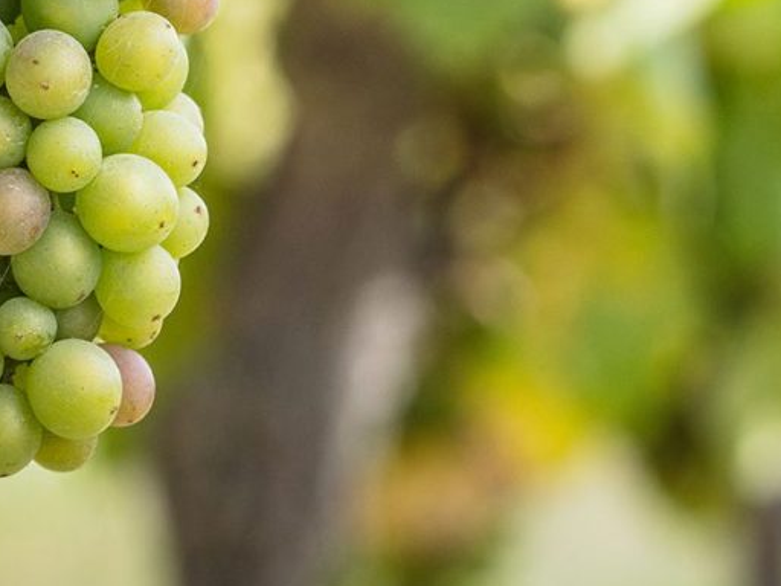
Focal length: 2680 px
please estimate depth for the green grape @ [58, 264] -> around 0.408 m
Set the gripper width for the green grape @ [58, 264]: how wide is it? -> around 0.014 m
What is the distance between the camera and the grape bunch @ [77, 11]? -> around 0.417 m
